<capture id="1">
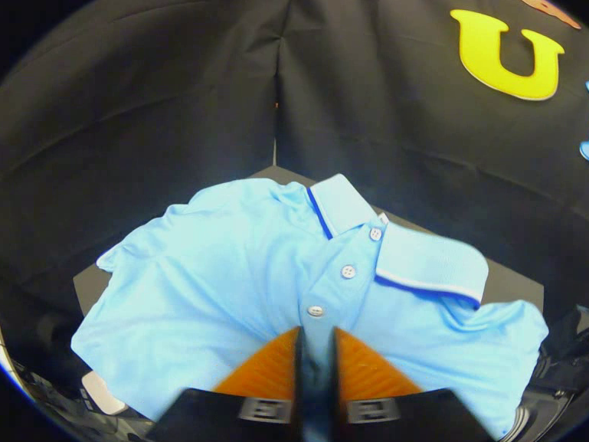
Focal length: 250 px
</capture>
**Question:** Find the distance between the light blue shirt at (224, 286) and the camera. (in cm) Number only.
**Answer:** 16.2

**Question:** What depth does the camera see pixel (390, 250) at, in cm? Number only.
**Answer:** 16.9

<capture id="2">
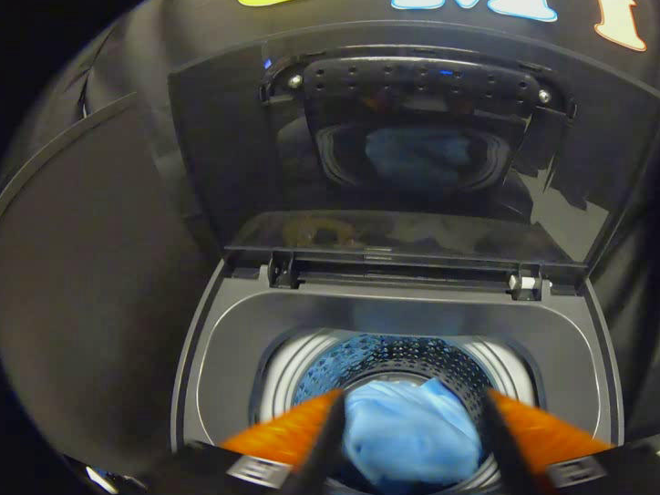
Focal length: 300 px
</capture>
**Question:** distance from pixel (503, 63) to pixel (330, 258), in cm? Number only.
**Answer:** 23.1

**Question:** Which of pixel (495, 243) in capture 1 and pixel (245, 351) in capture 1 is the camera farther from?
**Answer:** pixel (495, 243) in capture 1

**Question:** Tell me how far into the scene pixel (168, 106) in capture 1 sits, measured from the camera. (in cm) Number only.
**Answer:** 54.1

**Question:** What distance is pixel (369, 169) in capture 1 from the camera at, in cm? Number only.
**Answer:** 71.5

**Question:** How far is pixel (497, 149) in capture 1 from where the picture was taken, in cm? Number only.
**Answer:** 47.7

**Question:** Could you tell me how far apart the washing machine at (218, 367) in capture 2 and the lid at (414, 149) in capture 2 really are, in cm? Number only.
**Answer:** 27.3

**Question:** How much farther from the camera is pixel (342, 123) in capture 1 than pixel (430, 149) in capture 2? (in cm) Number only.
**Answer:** 46.8

